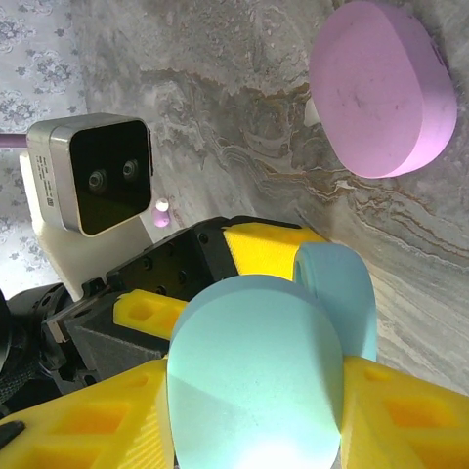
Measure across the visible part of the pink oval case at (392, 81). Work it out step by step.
Actual size ≈ 4.3 cm
Edge pixels: (318, 112), (443, 61)
Size in the image = √((443 - 318)² + (112 - 61)²) = 135 px
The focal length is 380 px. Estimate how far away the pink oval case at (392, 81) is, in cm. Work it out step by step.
Distance = focal length × actual size / size in the image = 380 × 4.3 / 135 = 12.1 cm
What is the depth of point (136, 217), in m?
0.19
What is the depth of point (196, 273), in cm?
19.6
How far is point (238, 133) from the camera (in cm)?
24.0
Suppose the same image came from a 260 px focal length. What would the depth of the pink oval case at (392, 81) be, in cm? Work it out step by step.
Distance = focal length × actual size / size in the image = 260 × 4.3 / 135 = 8.3 cm
